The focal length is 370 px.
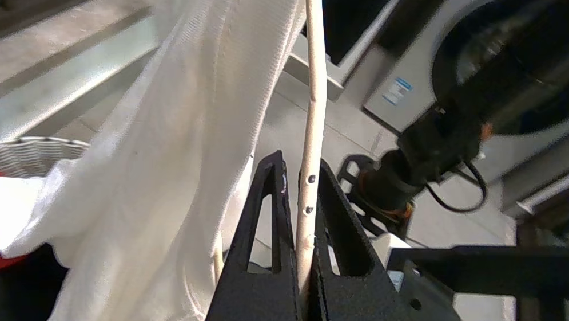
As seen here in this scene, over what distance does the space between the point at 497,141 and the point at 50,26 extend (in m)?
1.46

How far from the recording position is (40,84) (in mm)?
863

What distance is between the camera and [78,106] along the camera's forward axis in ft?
3.38

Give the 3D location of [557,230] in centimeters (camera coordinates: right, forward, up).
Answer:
(104.2, 147.8, -26.9)

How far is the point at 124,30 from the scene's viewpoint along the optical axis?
1.06 metres

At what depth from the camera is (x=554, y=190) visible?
1427 mm

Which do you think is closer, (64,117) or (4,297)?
(4,297)

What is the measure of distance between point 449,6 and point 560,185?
2.525ft

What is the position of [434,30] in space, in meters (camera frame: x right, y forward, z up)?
(0.491, 1.279, 0.426)

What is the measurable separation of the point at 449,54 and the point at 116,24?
40.67 inches

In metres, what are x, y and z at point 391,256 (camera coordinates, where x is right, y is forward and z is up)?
(0.082, 0.292, -0.075)

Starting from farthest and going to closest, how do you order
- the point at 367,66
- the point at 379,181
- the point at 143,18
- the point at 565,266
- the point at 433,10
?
the point at 367,66, the point at 433,10, the point at 143,18, the point at 379,181, the point at 565,266

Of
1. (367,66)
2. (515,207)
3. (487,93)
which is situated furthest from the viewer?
(367,66)

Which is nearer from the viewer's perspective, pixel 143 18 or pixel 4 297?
pixel 4 297

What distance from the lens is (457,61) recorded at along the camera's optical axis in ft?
4.24

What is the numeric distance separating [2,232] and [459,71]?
4.408 feet

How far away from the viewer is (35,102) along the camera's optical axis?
2.876ft

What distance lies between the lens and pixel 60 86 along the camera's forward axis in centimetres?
93.0

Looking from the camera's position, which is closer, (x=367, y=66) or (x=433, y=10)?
(x=433, y=10)

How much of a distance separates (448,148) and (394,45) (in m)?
1.40

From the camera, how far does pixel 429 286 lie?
0.27 meters

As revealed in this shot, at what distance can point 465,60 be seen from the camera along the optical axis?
128.5cm

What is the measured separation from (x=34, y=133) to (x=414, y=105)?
4.174ft
